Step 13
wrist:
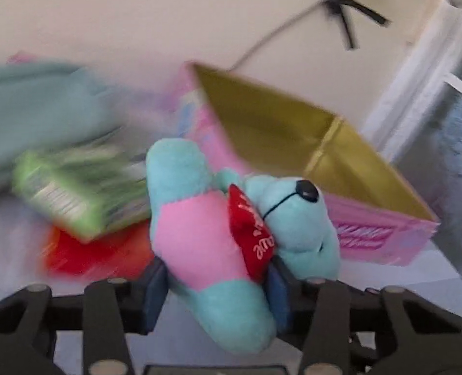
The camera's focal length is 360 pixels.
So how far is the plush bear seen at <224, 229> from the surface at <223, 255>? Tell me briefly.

About 0.9 cm apart.

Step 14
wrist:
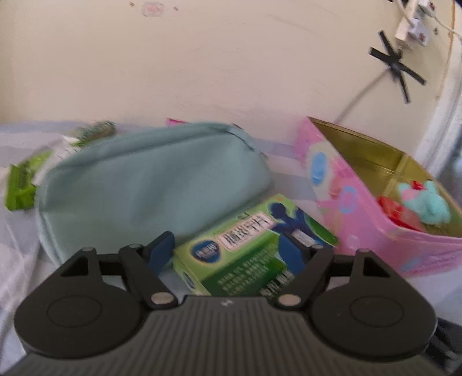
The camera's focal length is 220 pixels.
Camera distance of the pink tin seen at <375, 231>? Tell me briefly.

Approximately 14.5 cm.

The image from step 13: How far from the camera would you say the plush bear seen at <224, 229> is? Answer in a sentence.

The camera is 12.4 cm from the plush bear seen at <224, 229>.

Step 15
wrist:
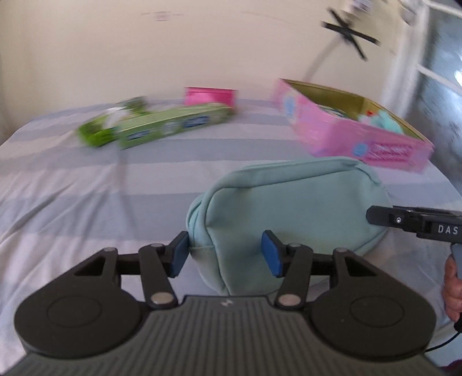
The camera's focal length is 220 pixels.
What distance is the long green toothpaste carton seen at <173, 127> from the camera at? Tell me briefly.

Maybe 30.7 cm.

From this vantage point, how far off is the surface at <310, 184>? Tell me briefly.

Around 16.2 cm.

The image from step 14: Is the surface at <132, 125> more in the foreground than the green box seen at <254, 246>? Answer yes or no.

no

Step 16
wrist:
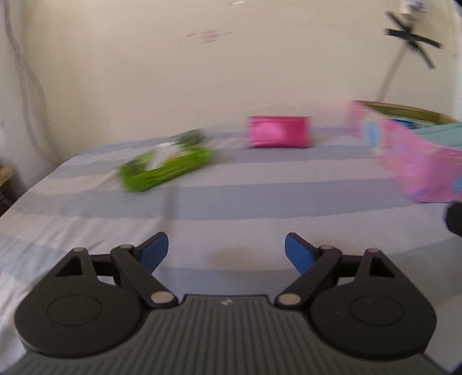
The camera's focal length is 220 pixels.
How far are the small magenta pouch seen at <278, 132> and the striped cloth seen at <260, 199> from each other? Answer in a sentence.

It comes to 15.0 cm.

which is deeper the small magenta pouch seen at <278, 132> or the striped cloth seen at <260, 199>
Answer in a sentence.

The more distant is the small magenta pouch.

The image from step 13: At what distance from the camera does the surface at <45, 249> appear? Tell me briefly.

21.3 cm, roughly.

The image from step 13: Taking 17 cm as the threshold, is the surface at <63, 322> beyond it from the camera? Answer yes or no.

no

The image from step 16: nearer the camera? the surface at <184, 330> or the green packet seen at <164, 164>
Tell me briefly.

Looks like the surface at <184, 330>.

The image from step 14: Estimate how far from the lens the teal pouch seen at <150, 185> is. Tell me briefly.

Depth: 16.0 cm.

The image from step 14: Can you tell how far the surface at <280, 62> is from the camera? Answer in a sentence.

The depth is 31.1 cm.

